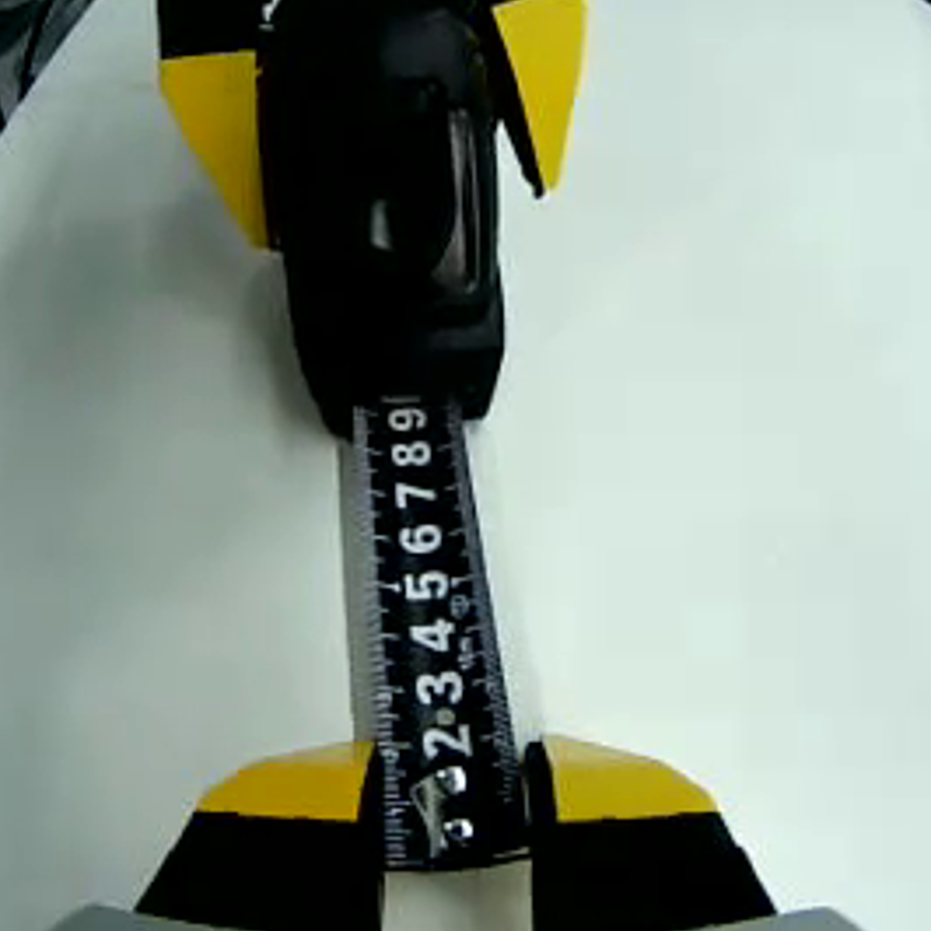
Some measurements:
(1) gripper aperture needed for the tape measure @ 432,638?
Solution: 2.3 centimetres
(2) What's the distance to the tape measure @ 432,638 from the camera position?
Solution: 12.8 centimetres
